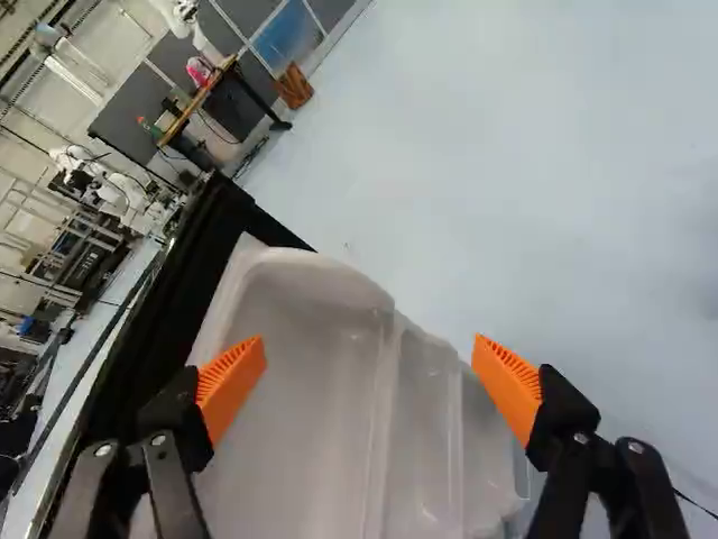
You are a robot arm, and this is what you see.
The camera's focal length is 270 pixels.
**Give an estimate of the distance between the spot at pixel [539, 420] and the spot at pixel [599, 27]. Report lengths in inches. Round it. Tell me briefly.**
Approximately 74 inches.

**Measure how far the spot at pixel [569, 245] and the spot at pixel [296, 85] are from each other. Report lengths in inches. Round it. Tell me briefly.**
approx 122 inches

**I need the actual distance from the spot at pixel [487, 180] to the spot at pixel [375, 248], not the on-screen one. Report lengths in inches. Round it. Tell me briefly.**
~22 inches

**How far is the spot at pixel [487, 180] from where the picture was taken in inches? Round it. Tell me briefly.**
Depth: 44 inches.

